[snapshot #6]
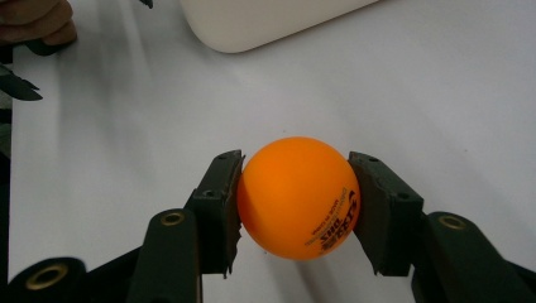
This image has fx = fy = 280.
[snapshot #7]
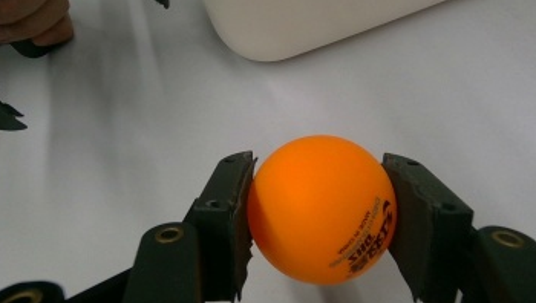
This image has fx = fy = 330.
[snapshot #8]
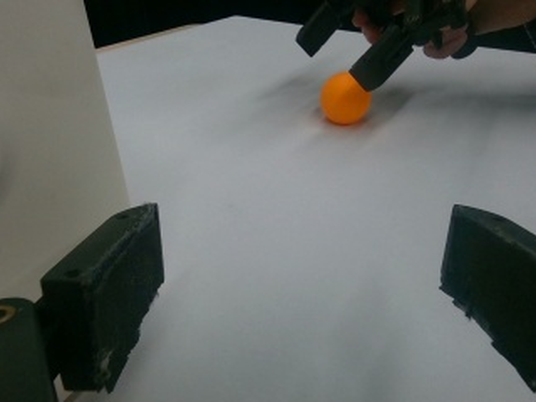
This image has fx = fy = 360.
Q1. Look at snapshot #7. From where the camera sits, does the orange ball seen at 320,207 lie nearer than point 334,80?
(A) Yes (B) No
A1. (A) Yes

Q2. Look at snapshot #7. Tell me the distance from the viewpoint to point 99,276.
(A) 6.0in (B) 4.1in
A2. (A) 6.0in

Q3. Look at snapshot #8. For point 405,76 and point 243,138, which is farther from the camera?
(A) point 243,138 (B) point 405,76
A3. (B) point 405,76

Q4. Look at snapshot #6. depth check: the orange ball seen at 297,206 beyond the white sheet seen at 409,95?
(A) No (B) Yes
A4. (A) No

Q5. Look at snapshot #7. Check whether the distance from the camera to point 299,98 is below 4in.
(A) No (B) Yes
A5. (A) No

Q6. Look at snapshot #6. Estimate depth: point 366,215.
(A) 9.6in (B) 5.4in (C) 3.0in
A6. (C) 3.0in

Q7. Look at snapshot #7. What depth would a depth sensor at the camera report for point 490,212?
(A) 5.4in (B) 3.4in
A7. (A) 5.4in

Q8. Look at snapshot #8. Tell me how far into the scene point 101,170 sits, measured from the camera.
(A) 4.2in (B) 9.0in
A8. (A) 4.2in

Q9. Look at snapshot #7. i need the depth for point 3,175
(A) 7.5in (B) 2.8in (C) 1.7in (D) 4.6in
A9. (A) 7.5in

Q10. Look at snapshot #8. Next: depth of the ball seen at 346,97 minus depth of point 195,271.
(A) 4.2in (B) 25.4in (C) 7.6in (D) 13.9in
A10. (A) 4.2in

